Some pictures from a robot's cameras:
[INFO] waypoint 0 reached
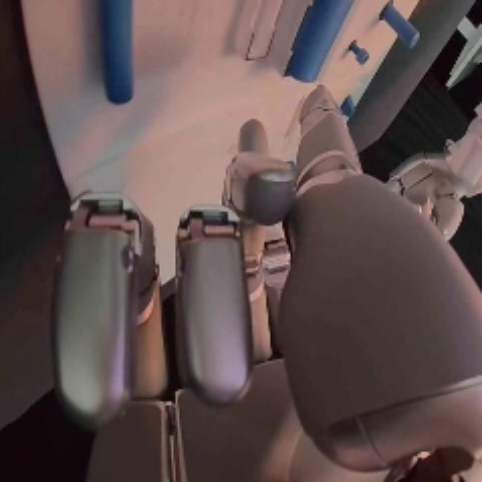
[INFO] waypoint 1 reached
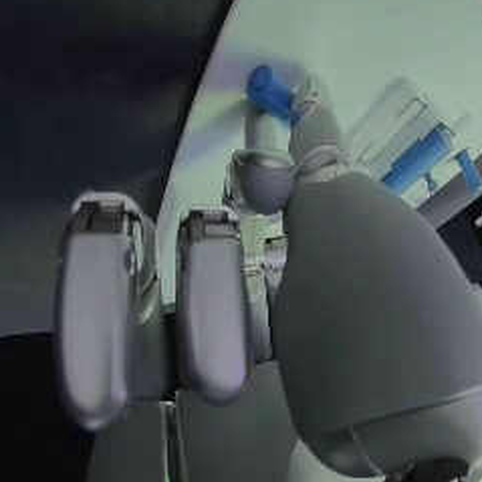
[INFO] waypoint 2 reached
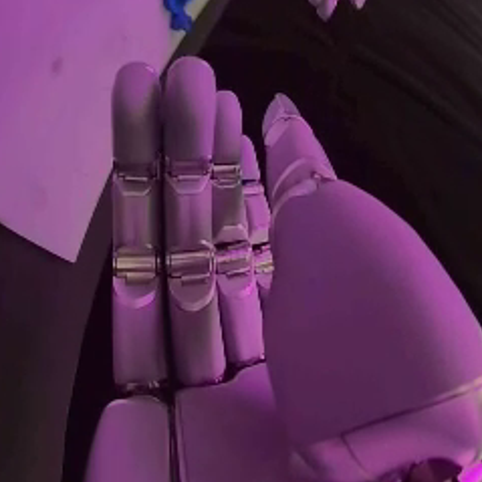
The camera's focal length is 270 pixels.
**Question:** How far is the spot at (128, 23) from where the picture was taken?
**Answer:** 20.6 cm

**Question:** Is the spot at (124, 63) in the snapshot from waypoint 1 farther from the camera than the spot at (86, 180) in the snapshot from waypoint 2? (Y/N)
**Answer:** N

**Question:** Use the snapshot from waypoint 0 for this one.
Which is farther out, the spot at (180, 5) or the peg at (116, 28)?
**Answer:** The spot at (180, 5)

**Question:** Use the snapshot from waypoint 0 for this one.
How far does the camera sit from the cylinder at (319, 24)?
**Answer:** 14.1 cm

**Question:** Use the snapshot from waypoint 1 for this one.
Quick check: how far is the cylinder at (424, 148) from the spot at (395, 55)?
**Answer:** 7.0 cm

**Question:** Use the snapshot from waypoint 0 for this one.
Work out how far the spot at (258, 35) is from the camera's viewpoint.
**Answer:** 14.3 cm

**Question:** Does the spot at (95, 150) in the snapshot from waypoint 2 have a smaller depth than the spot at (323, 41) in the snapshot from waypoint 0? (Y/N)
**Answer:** N

